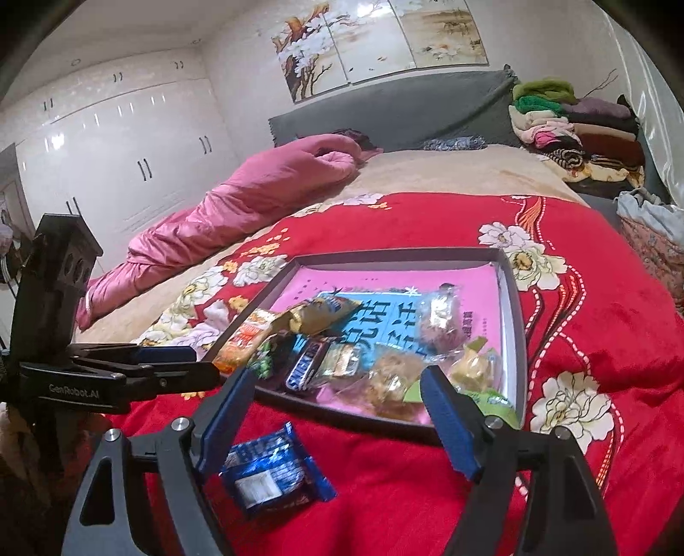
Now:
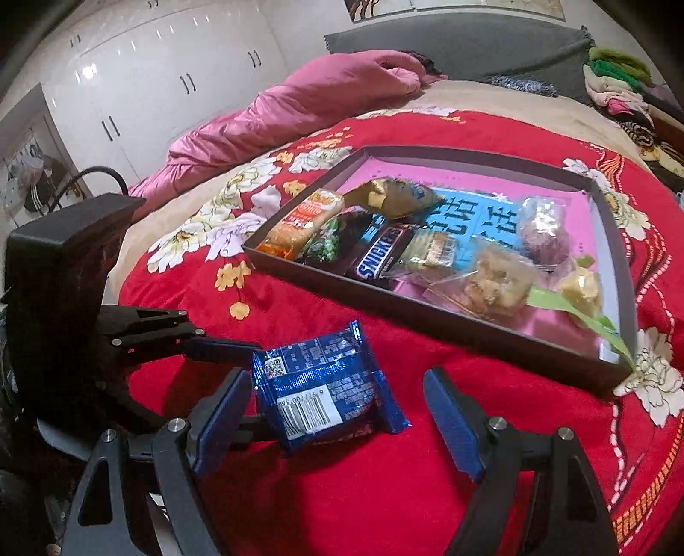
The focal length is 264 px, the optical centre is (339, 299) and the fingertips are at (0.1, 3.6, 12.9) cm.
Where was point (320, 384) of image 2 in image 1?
[264, 470]
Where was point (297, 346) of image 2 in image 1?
[246, 444]
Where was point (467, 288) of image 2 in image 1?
[366, 390]
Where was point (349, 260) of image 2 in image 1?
[282, 374]
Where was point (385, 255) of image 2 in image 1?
[307, 369]
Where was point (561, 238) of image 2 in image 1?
[455, 327]
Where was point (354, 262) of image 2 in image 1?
[284, 376]
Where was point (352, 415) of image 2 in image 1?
[288, 490]
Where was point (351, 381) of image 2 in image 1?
[286, 467]
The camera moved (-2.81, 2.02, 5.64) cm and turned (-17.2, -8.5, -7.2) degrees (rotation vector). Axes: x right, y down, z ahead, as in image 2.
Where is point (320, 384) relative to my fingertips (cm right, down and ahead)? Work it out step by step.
In image 1: (264, 470)
Lens distortion: too large to triangulate
Depth ≈ 12.7 cm
Right of the camera = (x - centre x) × depth / focal length = (320 - 339) × 12.7 / 264 = -0.9 cm
Down from the camera = (y - centre y) × depth / focal length = (384 - 299) × 12.7 / 264 = 4.1 cm
From the fingertips = (right, down, depth) - fingertips = (-0.9, 4.1, 12.7) - (0.1, 3.6, 12.9) = (-1.0, 0.5, -0.2) cm
Between the fingers? yes
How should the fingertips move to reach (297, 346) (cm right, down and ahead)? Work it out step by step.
In image 1: (246, 444)
Lens distortion: too large to triangulate
Depth ≈ 13.8 cm
Right of the camera = (x - centre x) × depth / focal length = (297 - 339) × 13.8 / 264 = -2.2 cm
Down from the camera = (y - centre y) × depth / focal length = (346 - 299) × 13.8 / 264 = 2.5 cm
From the fingertips = (right, down, depth) - fingertips = (-2.2, 2.5, 13.8) - (0.1, 3.6, 12.9) = (-2.3, -1.1, 0.9) cm
Between the fingers? maybe
